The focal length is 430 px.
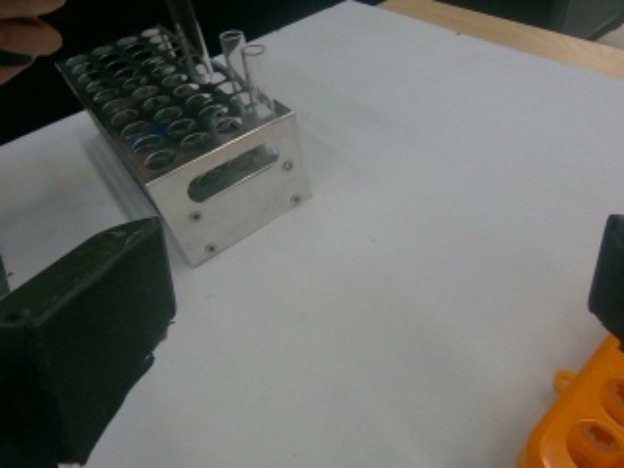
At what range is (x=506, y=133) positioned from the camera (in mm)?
335

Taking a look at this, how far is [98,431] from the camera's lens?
66 mm

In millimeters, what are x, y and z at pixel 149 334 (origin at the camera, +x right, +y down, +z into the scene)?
(-29, 18, 80)

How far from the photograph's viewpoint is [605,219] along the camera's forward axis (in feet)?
0.847

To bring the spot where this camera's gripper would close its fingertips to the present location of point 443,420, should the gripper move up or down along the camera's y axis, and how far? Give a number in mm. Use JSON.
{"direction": "down", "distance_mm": 83}

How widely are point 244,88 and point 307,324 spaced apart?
15.5 centimetres

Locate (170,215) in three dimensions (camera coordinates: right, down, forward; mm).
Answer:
(-84, -11, 265)

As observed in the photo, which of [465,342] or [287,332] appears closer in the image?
[465,342]

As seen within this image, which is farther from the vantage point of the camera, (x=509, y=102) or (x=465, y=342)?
(x=509, y=102)

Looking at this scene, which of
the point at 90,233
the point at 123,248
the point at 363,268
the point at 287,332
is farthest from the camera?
the point at 90,233

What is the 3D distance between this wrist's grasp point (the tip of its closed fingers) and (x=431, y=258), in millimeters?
164

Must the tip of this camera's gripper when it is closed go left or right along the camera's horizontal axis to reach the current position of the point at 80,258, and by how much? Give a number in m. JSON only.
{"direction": "left", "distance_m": 0.056}

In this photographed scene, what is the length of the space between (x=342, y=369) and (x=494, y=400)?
0.078 m

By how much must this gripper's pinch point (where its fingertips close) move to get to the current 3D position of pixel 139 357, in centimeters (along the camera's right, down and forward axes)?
(-4.9, 1.5, -3.4)

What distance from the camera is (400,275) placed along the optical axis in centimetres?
26.0

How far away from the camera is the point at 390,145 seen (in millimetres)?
352

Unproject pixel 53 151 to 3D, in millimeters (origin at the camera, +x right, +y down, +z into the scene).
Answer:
(-252, -82, 439)

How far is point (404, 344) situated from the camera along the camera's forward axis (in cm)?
22.8

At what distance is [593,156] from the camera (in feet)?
0.980

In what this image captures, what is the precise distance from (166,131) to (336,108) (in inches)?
7.05

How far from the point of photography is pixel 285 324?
0.252m

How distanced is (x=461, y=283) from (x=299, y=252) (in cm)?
10.8

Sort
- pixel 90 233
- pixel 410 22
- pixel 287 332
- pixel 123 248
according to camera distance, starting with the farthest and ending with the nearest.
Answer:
1. pixel 410 22
2. pixel 90 233
3. pixel 287 332
4. pixel 123 248

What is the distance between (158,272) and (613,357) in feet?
0.550

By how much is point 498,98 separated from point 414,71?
9.7 centimetres

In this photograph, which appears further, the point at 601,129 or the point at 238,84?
the point at 601,129

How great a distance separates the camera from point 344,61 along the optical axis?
47.0 cm
